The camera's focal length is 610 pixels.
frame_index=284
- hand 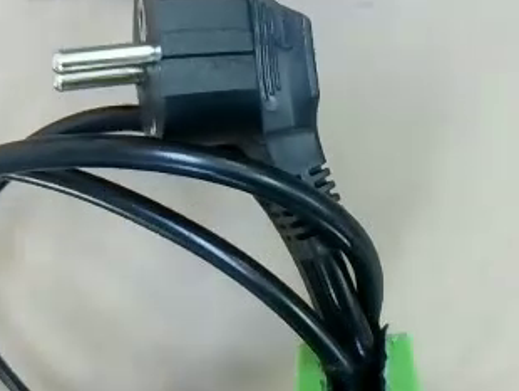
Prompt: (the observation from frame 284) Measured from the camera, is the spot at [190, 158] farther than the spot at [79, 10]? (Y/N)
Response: N

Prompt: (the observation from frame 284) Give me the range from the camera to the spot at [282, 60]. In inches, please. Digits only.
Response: 4.8

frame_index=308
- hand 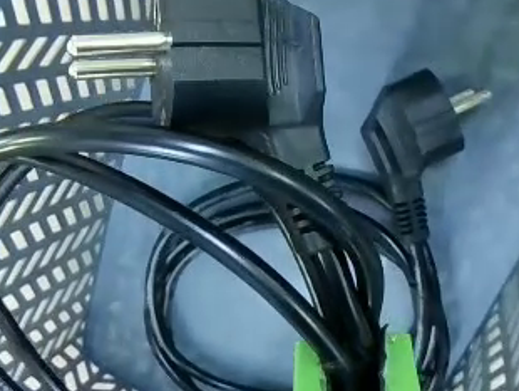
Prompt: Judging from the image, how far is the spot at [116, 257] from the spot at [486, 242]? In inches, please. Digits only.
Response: 7.8

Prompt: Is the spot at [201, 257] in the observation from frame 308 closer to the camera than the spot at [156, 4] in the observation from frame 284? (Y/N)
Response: N

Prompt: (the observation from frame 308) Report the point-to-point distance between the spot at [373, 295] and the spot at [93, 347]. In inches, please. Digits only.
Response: 10.7

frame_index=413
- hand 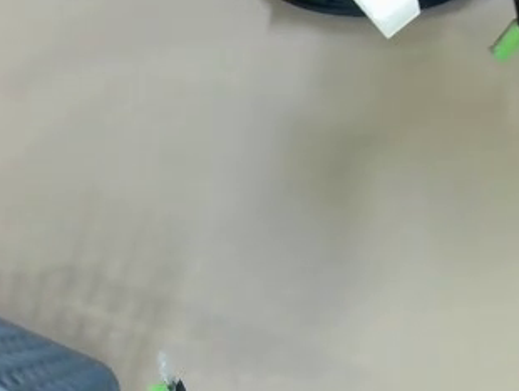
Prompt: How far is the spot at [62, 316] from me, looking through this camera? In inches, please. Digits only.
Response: 13.9

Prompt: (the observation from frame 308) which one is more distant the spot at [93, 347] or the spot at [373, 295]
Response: spot at [93, 347]

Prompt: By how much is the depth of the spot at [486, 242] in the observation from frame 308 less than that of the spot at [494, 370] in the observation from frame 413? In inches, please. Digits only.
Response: 2.1

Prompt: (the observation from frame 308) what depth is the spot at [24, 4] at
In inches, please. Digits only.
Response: 7.8

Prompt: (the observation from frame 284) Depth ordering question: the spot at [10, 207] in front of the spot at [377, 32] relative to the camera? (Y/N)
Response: N

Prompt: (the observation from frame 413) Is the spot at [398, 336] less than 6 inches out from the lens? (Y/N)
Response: N

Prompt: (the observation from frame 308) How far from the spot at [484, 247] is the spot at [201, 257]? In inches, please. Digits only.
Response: 5.7

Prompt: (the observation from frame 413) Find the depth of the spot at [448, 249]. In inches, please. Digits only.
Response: 13.0

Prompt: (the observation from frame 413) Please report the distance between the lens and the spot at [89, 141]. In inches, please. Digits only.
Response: 14.3

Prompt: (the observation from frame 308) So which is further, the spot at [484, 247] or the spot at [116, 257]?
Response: spot at [116, 257]

